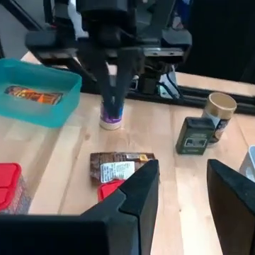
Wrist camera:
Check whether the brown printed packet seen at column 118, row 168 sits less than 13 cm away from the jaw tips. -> no
